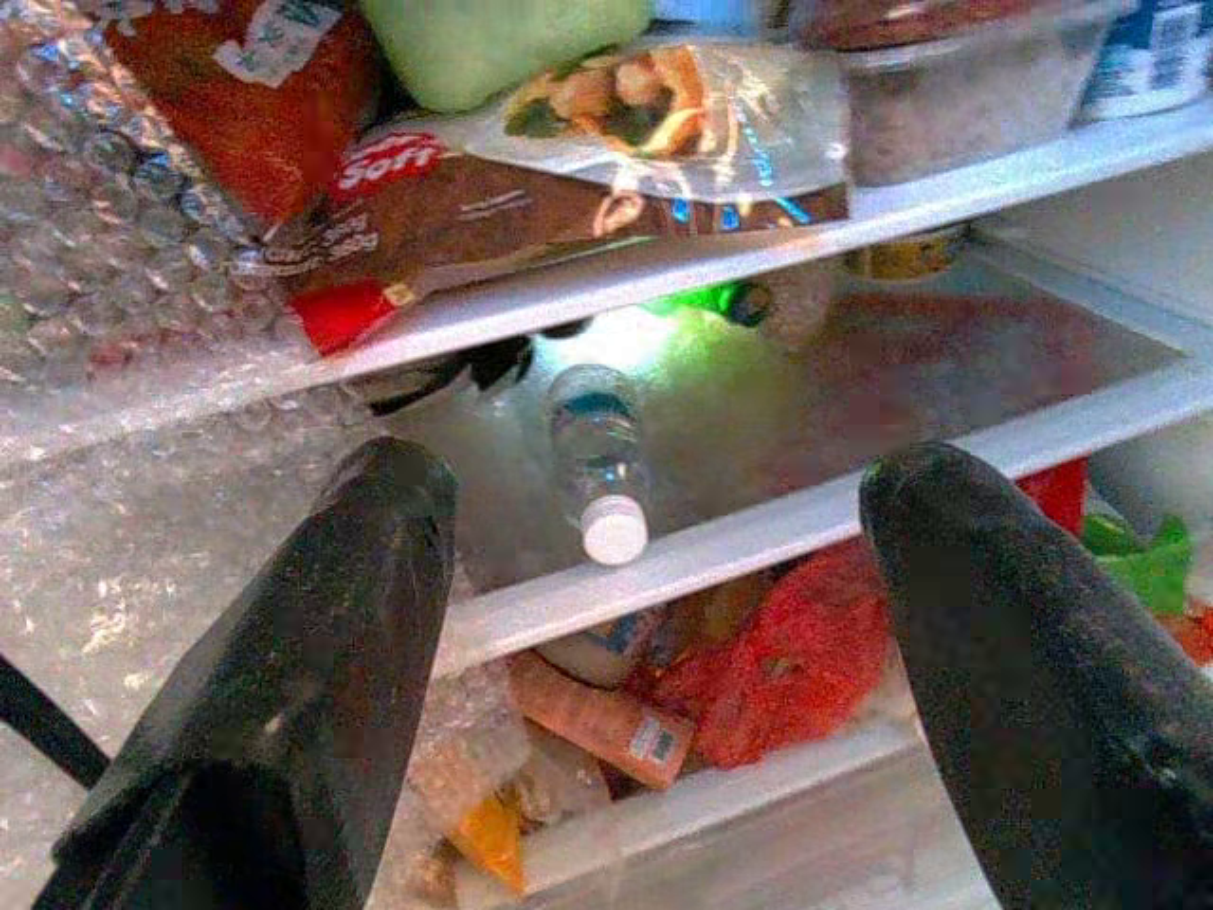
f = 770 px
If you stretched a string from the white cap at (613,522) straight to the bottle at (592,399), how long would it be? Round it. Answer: 4 inches.
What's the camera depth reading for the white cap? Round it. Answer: 14 inches.
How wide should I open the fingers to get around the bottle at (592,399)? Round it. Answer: 2 inches.
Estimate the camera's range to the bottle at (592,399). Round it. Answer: 17 inches.
